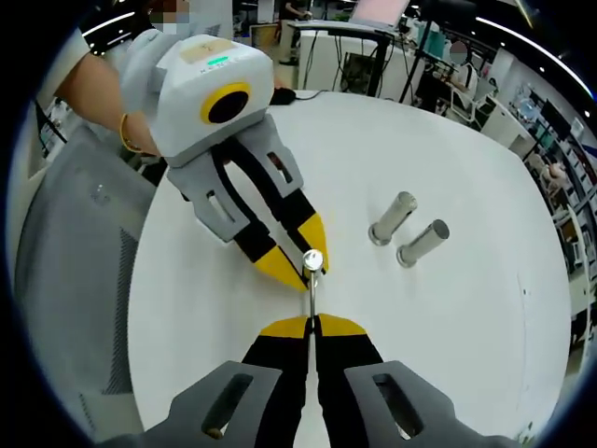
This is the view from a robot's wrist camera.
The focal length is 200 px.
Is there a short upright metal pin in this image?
yes
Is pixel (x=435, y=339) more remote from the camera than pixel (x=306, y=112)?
no
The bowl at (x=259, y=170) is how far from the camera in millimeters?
I can't spot any bowl.
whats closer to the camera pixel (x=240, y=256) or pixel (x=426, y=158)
pixel (x=240, y=256)
